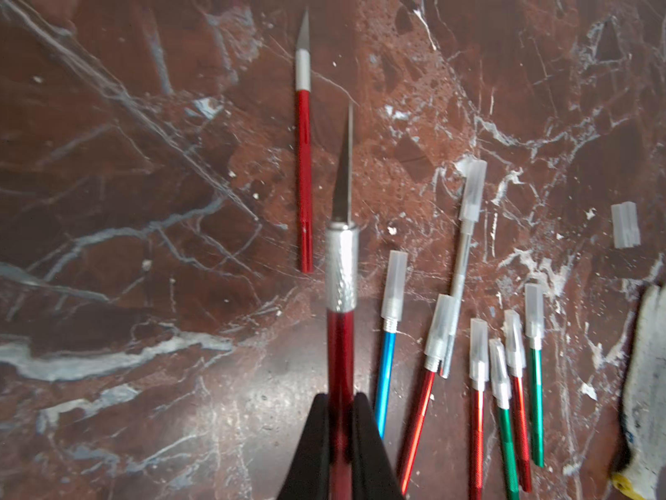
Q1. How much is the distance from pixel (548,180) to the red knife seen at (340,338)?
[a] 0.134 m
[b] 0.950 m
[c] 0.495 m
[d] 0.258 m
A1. [d]

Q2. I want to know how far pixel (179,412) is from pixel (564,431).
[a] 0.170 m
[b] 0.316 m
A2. [b]

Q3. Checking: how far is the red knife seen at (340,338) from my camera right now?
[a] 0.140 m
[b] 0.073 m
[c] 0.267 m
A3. [b]

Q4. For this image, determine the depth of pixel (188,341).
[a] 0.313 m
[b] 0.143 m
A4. [b]

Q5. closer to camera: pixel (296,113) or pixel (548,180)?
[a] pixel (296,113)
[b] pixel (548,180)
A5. [a]

